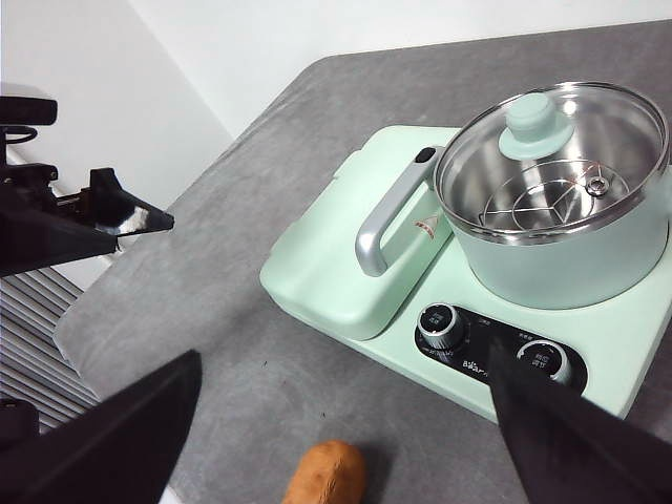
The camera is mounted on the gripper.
Prompt: Seen from the wrist camera, should the robot steer its gripper right or left to retreat from the lid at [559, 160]?
Response: left

Prompt: If the lid tows the orange-brown potato behind it, which way is the pair heading in the image, right or left?
Response: right

